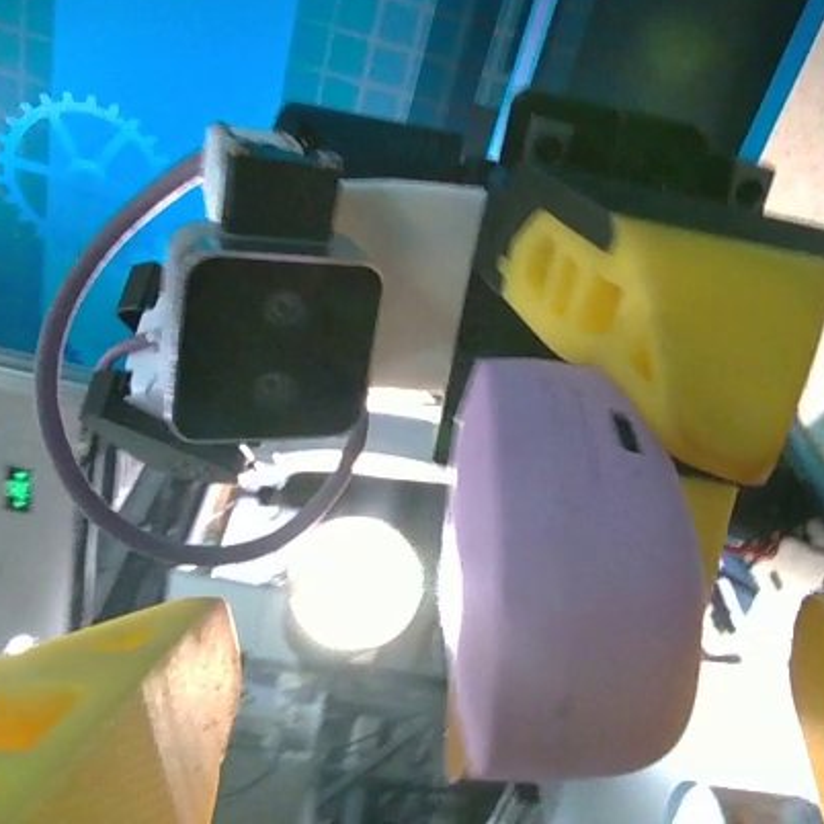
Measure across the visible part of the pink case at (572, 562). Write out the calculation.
True span: about 4.9 cm
Edges: (572, 365), (572, 777)
Apparent span = 777 - 365 = 412 px
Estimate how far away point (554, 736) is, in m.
0.08
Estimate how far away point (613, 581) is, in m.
0.08
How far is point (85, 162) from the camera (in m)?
0.72
